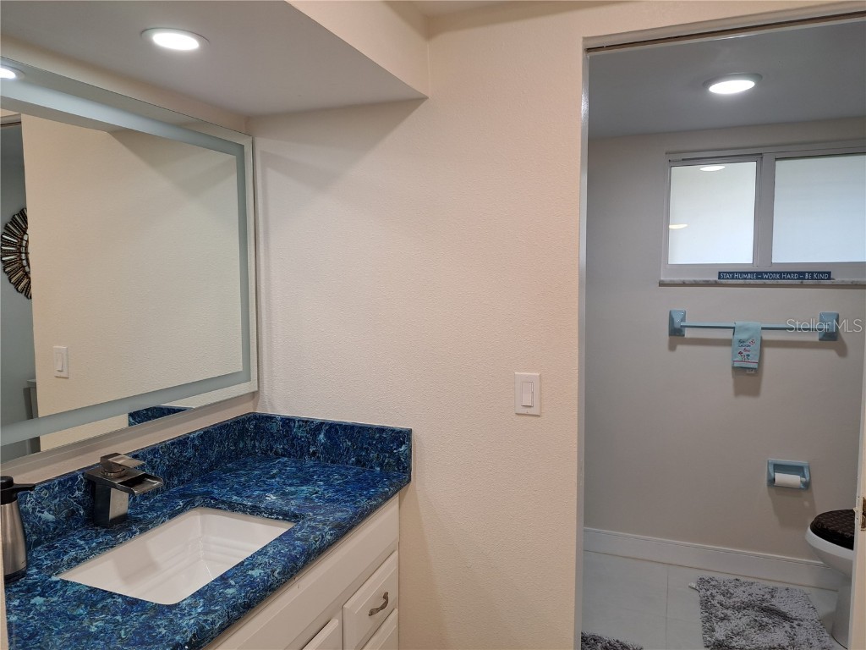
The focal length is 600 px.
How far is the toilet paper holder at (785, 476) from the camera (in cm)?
276.8
